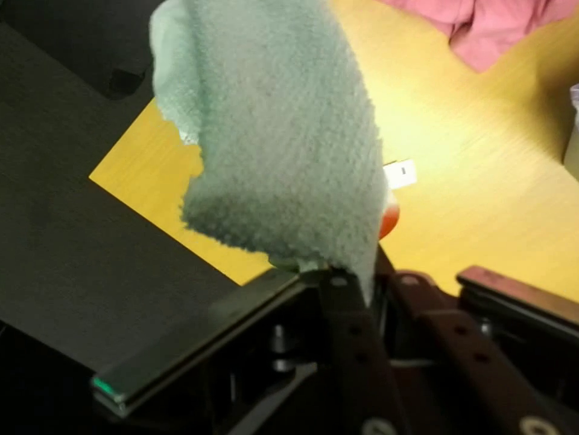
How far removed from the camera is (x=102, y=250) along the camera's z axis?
154.2 cm

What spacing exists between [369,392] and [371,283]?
0.06 m

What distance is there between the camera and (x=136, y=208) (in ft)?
1.85

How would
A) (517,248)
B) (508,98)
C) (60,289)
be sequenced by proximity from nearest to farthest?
(508,98) < (517,248) < (60,289)

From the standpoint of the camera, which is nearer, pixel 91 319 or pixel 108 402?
pixel 108 402

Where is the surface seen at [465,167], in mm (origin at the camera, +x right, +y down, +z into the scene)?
(207, -59, 529)

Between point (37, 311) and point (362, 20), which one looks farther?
point (37, 311)

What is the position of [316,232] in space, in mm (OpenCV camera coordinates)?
(8, 5, 133)

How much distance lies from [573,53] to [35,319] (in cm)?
191.8

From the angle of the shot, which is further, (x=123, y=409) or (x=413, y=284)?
(x=413, y=284)

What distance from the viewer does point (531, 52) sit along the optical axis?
0.46 meters

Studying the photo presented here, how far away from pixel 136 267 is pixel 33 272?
390 millimetres

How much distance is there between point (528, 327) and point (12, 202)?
1646 millimetres

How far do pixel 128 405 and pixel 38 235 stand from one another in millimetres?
1658

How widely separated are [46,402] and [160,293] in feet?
2.03

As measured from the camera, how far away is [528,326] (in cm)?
11.1

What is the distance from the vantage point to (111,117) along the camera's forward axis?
127.3 centimetres

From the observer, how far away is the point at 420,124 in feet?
1.64

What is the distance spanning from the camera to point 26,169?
1369mm

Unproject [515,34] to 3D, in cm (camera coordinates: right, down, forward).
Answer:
(21.3, -17.2, 42.4)

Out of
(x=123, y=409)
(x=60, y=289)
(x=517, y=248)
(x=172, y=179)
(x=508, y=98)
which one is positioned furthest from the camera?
(x=60, y=289)

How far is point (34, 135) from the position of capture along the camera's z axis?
1.31 metres

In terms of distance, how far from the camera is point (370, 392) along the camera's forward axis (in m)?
0.08
